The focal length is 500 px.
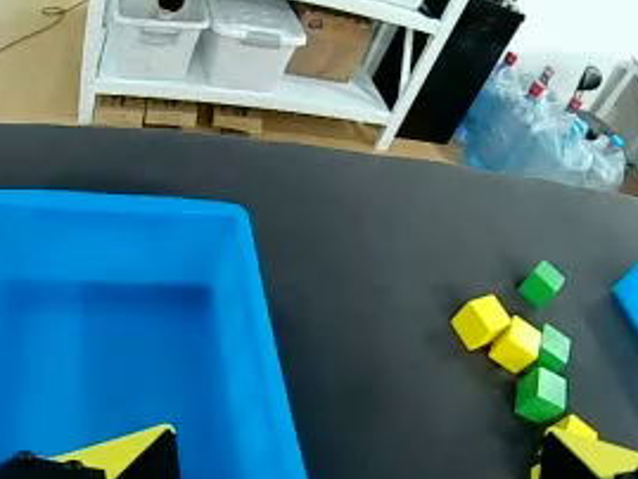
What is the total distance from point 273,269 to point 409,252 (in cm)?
13.1

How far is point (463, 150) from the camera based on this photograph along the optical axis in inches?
80.57

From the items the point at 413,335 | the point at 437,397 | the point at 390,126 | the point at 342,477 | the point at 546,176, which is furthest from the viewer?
the point at 390,126

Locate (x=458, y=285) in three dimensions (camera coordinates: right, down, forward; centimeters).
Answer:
(12.3, 4.1, 42.8)

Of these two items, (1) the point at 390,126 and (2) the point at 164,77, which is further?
(1) the point at 390,126

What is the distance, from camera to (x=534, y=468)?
315 mm

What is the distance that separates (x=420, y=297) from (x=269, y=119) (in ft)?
4.750

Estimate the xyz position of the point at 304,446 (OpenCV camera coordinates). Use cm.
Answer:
(-1.0, 12.3, 27.9)

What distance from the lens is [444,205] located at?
1.652ft

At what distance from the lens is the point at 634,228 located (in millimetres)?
670

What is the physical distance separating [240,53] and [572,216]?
1.158 m

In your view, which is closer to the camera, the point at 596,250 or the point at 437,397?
the point at 437,397

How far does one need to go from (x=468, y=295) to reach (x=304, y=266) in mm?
150

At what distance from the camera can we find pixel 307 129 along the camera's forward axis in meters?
1.787

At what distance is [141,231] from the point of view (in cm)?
28.1

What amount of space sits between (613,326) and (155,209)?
0.471m

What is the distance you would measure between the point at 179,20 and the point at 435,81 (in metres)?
0.979

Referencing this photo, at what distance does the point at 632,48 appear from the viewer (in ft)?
7.814

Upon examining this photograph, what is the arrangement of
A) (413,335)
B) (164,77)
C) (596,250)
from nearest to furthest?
(413,335), (596,250), (164,77)

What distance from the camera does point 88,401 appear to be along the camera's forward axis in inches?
9.85

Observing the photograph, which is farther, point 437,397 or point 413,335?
point 413,335

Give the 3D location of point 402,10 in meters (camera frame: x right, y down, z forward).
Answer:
(0.253, -0.731, 1.459)

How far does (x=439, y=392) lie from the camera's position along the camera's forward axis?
1.117 feet
